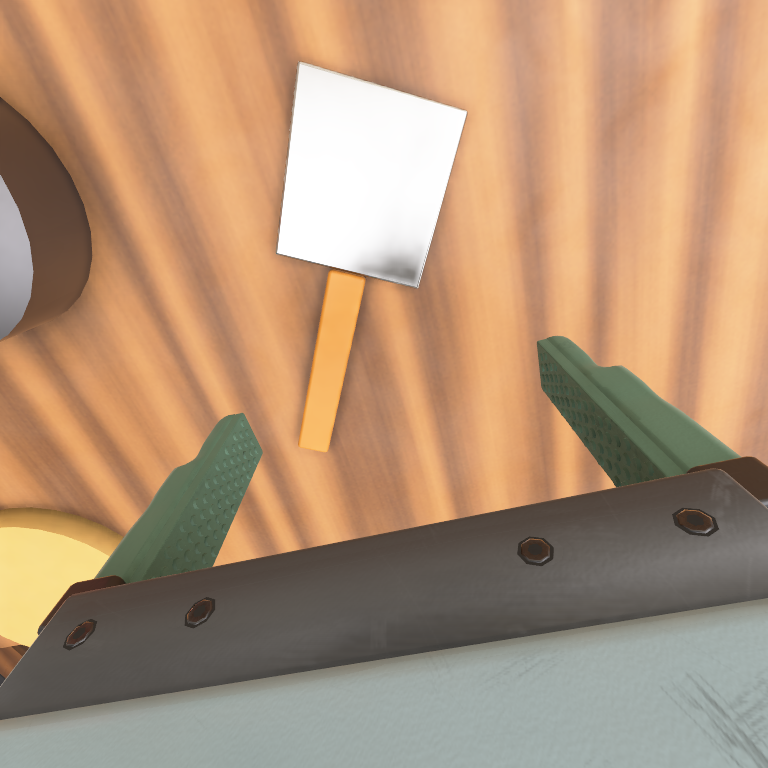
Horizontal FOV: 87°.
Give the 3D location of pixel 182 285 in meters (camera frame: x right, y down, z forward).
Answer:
(-0.099, -0.048, 0.198)

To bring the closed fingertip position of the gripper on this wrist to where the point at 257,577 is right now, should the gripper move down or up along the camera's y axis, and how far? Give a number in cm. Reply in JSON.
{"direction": "down", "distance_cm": 2.5}

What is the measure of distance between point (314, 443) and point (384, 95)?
0.171 m

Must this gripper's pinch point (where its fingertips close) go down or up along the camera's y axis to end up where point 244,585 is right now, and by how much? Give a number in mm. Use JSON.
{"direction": "down", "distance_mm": 26}

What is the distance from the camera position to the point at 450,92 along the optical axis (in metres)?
0.162

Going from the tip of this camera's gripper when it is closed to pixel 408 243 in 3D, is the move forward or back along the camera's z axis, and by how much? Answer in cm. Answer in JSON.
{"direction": "forward", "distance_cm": 3.3}

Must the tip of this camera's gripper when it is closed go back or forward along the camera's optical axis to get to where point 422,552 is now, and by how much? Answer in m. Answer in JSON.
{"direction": "back", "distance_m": 0.093}

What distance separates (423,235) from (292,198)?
0.198 ft

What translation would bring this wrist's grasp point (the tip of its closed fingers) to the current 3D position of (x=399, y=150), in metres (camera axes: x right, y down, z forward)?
(0.004, -0.104, 0.016)

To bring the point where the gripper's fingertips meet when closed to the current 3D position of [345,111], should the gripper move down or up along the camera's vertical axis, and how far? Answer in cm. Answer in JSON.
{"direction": "up", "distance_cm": 11.6}

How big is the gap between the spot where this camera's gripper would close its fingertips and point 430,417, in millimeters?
84

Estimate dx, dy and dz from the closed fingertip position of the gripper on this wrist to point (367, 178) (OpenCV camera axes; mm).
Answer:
(-9, -95, 21)

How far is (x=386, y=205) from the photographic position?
178mm

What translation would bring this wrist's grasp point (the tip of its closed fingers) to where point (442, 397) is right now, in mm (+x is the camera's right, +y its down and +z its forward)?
(30, 1, 73)

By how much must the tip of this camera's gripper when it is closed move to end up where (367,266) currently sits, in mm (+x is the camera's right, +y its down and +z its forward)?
(-10, -62, 38)

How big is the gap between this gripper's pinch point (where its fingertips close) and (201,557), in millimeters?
79

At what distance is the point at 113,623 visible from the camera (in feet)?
0.209

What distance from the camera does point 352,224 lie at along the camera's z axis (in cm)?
18.2

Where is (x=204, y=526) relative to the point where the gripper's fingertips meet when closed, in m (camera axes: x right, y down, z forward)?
(-0.054, 0.035, -0.037)

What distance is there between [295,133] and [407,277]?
0.076 meters
